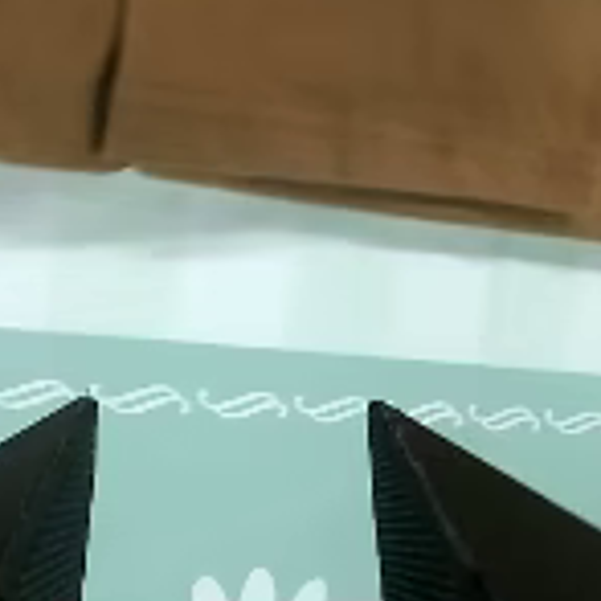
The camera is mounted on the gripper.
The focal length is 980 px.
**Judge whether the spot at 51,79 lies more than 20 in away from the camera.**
no

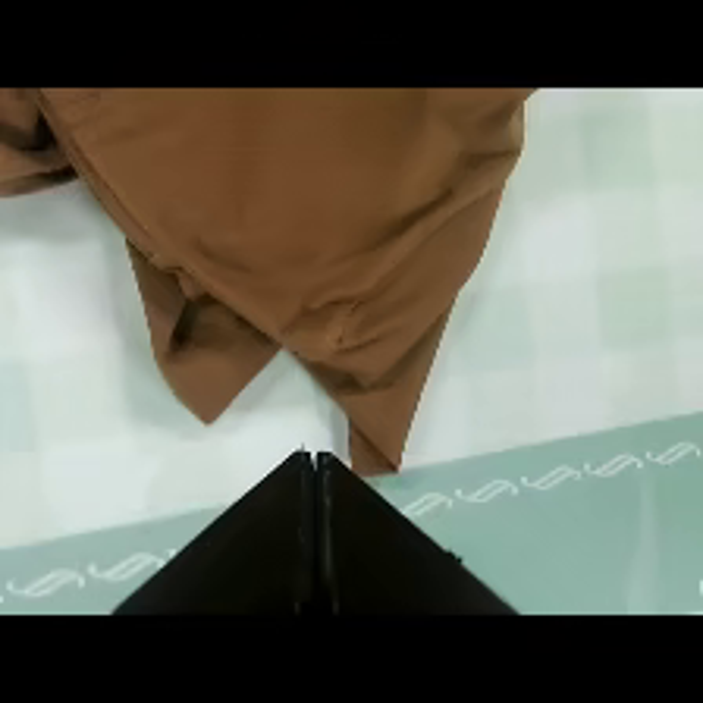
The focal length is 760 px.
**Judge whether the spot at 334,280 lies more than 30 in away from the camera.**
no

